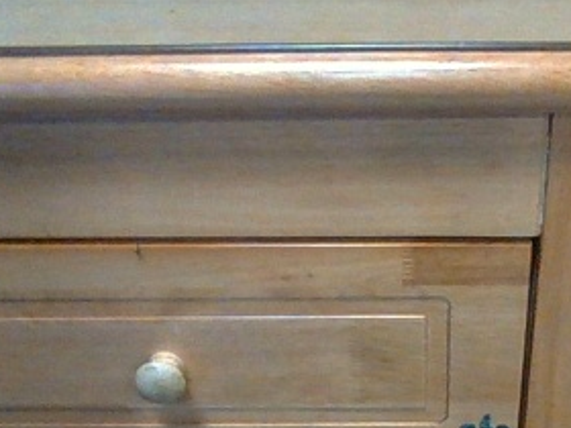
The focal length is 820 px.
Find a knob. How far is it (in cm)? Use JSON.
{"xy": [160, 380], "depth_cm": 41.4}
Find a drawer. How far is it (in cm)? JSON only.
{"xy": [196, 353], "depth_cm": 42.5}
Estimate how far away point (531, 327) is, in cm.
41.9
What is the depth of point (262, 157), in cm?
36.7
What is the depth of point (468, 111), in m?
0.349
